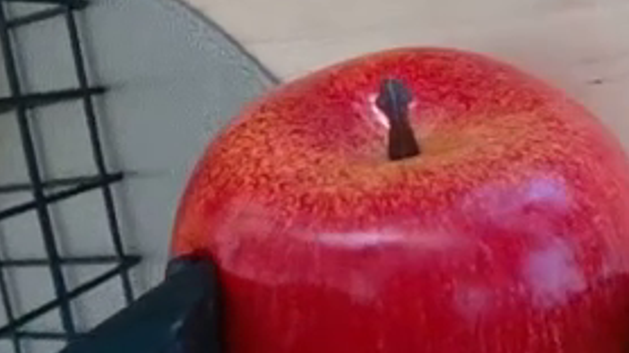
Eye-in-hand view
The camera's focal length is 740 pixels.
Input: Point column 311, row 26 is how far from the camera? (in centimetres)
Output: Approximately 17.8 cm
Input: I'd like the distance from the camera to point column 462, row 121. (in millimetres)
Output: Approximately 105 mm
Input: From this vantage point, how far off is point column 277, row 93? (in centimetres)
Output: Approximately 11.8 cm
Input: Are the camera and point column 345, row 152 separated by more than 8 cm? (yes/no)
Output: Yes
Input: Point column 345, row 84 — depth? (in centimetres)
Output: Approximately 11.4 cm
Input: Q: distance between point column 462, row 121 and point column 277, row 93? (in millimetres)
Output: Approximately 31 mm
